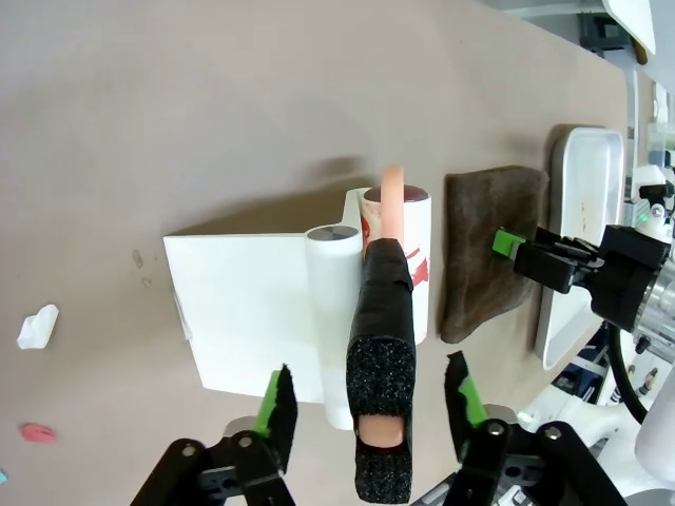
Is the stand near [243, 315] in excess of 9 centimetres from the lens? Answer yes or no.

yes

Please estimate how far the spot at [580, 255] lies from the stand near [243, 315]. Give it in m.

about 0.300 metres

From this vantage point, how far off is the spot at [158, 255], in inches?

about 7.8 inches

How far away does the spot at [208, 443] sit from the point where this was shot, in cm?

about 24.7 centimetres

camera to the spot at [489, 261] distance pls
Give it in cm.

about 36.4 centimetres

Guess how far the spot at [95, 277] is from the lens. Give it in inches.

about 7.1 inches

